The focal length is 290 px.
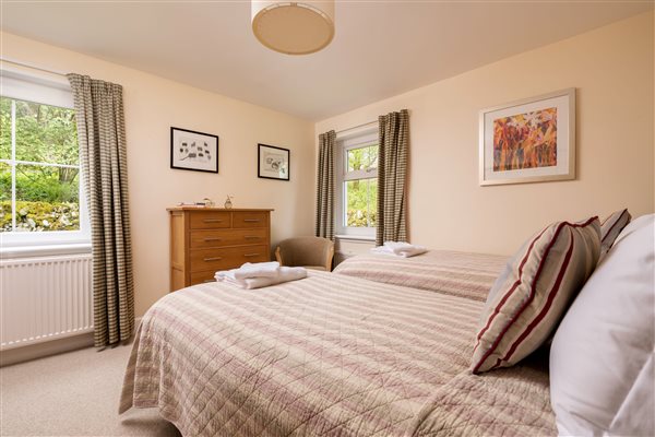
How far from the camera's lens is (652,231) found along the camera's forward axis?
542 millimetres

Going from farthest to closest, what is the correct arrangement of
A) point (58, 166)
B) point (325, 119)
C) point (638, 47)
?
point (325, 119) → point (58, 166) → point (638, 47)

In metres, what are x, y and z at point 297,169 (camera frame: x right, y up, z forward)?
(-0.44, 0.71, 4.29)

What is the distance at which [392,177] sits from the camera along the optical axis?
11.2 feet

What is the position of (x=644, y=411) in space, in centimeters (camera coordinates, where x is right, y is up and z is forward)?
(46, -28, 43)

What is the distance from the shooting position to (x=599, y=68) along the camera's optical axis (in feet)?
7.41

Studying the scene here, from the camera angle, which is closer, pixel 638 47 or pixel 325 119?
pixel 638 47

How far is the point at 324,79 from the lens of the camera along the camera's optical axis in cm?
307

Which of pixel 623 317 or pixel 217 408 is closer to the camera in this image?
pixel 623 317

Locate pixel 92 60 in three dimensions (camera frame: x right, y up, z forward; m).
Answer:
(-2.10, 1.41, 2.63)

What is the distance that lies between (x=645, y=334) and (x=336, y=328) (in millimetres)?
795

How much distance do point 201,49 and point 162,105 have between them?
2.74 feet

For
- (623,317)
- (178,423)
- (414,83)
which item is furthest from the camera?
(414,83)

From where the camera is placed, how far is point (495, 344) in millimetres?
741

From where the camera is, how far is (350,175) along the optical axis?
425 centimetres

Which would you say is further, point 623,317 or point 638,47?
point 638,47

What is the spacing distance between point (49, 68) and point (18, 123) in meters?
0.53

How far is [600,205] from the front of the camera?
2.27 m

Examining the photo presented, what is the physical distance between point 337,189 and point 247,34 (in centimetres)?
238

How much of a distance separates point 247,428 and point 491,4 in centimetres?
269

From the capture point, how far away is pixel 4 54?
228 cm

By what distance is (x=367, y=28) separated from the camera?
2.25 meters

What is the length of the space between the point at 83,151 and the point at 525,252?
316 cm
